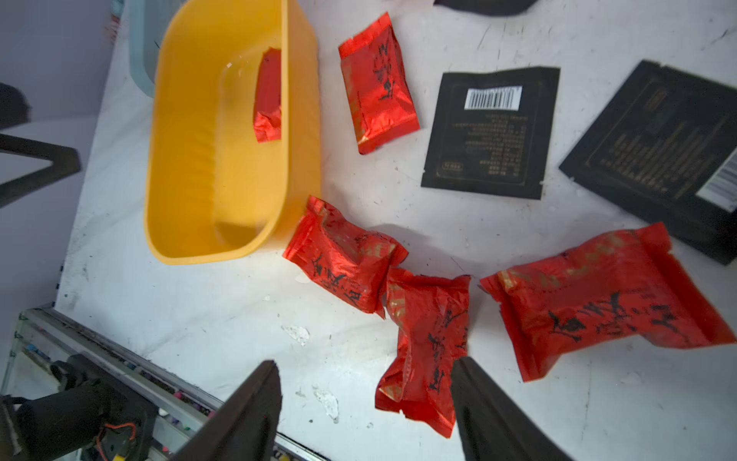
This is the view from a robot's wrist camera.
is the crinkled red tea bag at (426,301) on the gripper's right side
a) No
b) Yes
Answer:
b
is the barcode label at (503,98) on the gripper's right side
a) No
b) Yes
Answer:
b
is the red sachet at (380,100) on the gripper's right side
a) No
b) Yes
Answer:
b
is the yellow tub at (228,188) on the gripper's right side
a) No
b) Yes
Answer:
a
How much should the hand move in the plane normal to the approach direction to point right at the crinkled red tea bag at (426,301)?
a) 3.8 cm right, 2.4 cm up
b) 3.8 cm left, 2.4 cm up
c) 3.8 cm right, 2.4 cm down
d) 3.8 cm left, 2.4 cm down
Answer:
c
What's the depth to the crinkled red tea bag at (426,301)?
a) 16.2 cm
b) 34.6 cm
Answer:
a
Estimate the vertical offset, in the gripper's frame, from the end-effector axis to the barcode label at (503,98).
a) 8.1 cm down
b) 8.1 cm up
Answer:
b
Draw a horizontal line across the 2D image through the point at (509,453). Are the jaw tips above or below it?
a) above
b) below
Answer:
a
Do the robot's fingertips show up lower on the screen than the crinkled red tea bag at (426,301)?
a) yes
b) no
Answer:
a
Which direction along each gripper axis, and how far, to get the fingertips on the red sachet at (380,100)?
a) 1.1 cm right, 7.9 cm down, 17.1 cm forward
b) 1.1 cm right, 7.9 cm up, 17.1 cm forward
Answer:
b
